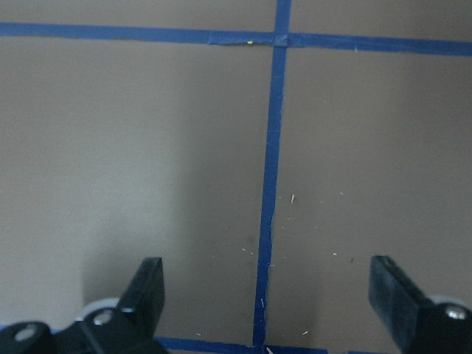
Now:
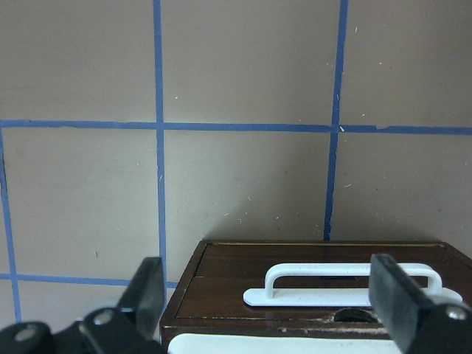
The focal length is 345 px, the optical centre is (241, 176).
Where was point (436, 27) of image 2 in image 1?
[431, 199]
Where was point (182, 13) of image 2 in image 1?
out of view
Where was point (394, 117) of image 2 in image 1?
[356, 338]
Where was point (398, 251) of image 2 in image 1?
out of view
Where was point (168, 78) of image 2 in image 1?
out of view
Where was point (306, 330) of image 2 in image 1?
out of view
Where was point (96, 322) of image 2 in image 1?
on the gripper
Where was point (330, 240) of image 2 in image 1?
out of view
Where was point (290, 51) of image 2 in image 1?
[182, 224]
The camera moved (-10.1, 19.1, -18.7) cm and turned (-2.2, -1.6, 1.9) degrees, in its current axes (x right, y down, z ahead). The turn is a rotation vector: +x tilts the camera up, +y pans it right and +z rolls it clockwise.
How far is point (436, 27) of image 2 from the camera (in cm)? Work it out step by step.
Same point in image 1: (431, 199)
Lens distortion: small
Without the rotation = (431, 199) rotated by (2.2, 1.6, -1.9) degrees = (444, 179)
Shift in y = 179 - 27 = 152 px
Pixels from centre = 179 - 176 = 3 px
Depth = (focal length × move down - pixels from centre × move ahead) / shift = (345 × 19.1 - 3 × (-18.7)) / 152 = (6589.5 - (-56.1)) / 152 = 6645.6 / 152 = 43.7 cm
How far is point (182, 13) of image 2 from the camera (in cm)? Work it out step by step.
Same point in image 1: out of view, so can't triangulate
Depth ≈ 45.2 cm
